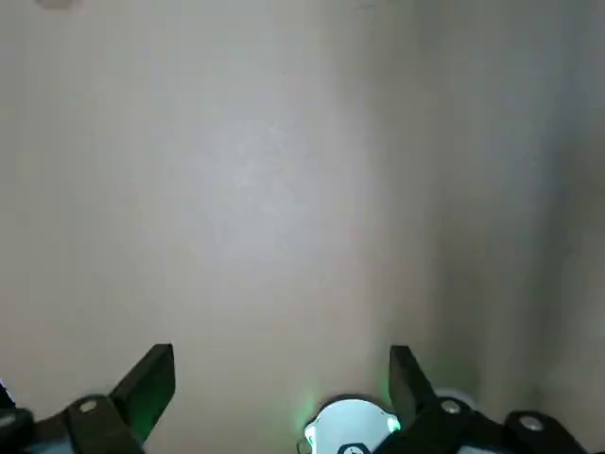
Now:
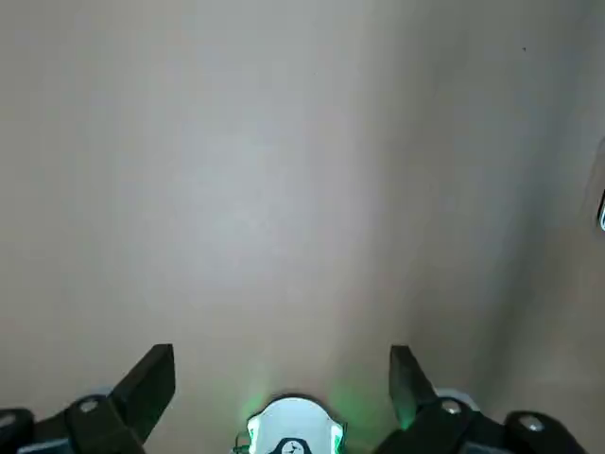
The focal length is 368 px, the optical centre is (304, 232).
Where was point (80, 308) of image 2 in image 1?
[117, 355]
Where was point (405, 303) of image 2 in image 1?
[438, 287]
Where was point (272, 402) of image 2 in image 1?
[326, 406]
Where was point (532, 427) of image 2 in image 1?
on the gripper
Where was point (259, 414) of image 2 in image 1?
[314, 421]
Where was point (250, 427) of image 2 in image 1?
[307, 434]
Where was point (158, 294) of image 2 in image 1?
[186, 328]
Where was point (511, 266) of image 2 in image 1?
[548, 226]
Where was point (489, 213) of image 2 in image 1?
[513, 176]
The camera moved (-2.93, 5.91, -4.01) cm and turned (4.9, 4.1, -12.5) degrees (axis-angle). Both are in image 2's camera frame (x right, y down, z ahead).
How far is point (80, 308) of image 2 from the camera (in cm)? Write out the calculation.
Same point in image 1: (117, 355)
Lens distortion: small
With the camera's turn undone = (117, 355) rotated by (-4.9, -4.1, 12.5) degrees = (49, 347)
Disparity in y = 347 - 308 = 39 px
Pixels from centre = 347 - 232 = 115 px
Depth = (focal length * move down - pixels from centre * move ahead) / disparity = (368 * 5.91 - 115 * (-4.01)) / 39 = (2174.88 - (-461.15)) / 39 = 2636.03 / 39 = 67.6 cm
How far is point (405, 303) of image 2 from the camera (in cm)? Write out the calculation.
Same point in image 1: (438, 287)
Lens distortion: small
With the camera's turn undone = (438, 287) rotated by (-4.9, -4.1, 12.5) degrees = (393, 343)
Disparity in y = 343 - 303 = 40 px
Pixels from centre = 343 - 232 = 111 px
Depth = (focal length * move down - pixels from centre * move ahead) / disparity = (368 * 5.91 - 111 * (-4.01)) / 40 = (2174.88 - (-445.11)) / 40 = 2619.99 / 40 = 65.5 cm
